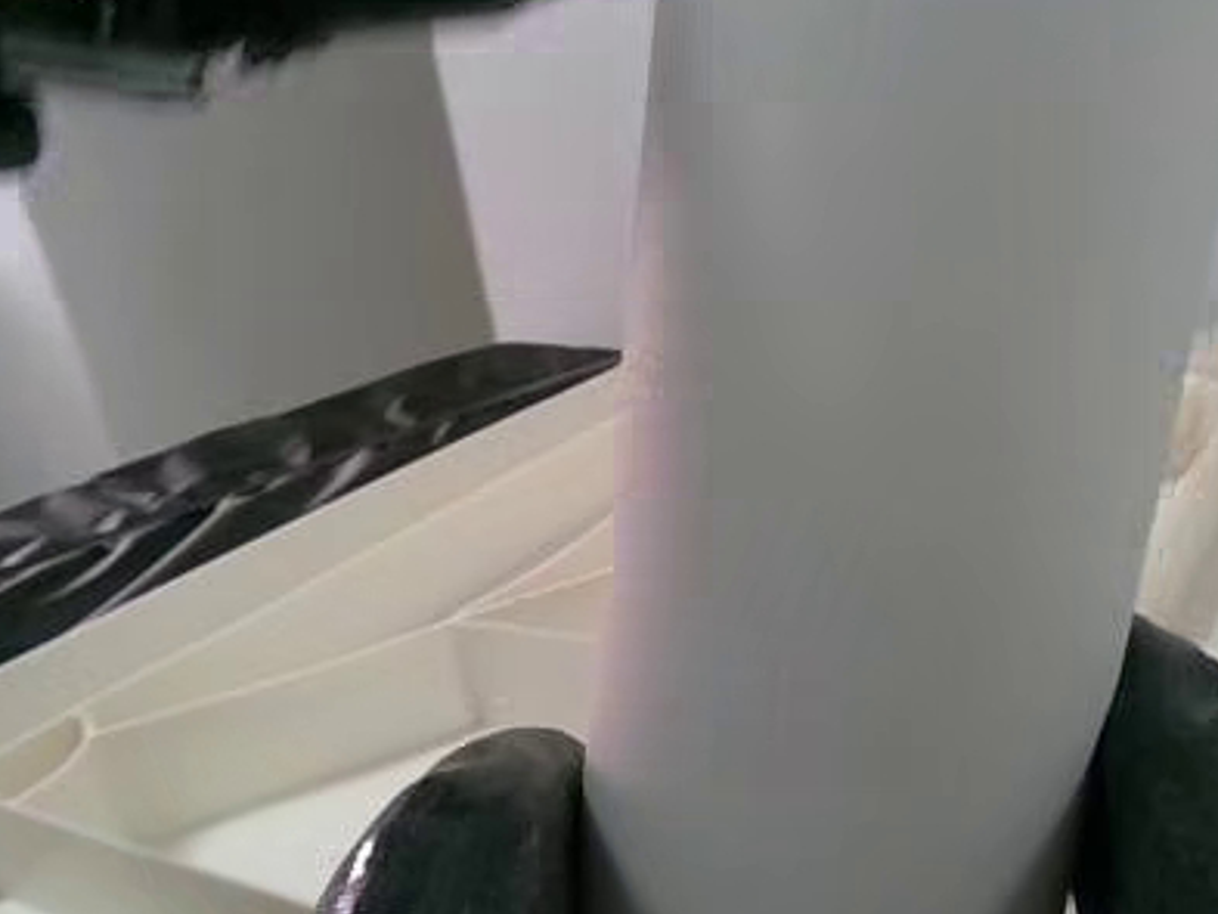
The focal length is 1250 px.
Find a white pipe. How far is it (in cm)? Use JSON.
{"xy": [943, 122], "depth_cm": 6.7}
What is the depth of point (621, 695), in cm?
8.3
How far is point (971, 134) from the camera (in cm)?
6.7
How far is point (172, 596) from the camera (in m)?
0.37
